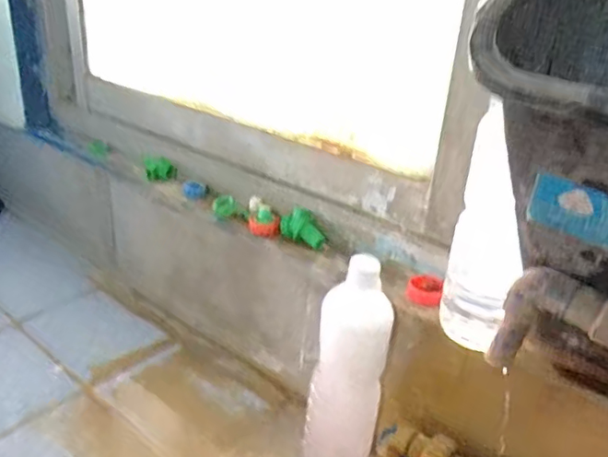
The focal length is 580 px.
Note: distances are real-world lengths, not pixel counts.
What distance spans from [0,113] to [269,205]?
0.74 m

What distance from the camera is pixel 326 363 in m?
0.60

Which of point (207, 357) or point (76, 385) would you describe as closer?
point (76, 385)

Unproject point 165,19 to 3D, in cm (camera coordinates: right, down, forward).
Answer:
(-24.1, -36.3, 100.2)

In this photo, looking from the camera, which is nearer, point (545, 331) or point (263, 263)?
point (545, 331)

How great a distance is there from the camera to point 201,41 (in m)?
1.05

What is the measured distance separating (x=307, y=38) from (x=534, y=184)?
0.84 meters

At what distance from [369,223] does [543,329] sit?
0.23 m

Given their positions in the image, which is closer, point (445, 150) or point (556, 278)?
point (556, 278)

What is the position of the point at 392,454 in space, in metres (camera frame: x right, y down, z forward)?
(0.092, 0.235, 0.597)

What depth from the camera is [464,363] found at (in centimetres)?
58.4

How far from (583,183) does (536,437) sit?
1.113 feet

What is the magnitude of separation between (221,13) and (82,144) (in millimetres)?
344

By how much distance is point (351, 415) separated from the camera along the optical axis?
0.61 meters

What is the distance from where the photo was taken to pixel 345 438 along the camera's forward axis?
0.62 meters

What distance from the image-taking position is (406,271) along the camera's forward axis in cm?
65.8

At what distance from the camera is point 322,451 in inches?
25.27

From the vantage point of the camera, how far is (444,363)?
59.6cm

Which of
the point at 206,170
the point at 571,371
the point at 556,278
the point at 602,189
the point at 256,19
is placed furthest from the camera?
the point at 256,19

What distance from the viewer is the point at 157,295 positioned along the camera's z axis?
91.8 cm

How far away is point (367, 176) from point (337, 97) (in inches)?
19.92

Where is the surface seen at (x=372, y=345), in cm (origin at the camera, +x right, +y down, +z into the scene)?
(7.0, 11.8, 58.5)

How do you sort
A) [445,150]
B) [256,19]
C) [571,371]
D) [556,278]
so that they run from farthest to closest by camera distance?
[256,19] → [445,150] → [571,371] → [556,278]
